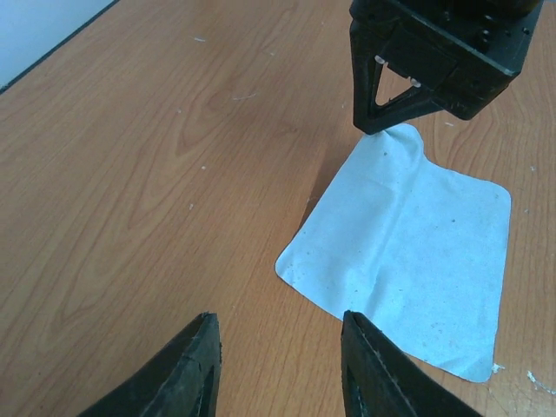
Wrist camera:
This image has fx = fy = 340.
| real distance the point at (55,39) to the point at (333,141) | 345 millimetres |
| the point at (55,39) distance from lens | 382 millimetres |
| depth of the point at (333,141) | 273 millimetres |
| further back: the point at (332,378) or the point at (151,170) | the point at (151,170) |
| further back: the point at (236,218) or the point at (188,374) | the point at (236,218) |
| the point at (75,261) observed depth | 219 millimetres |
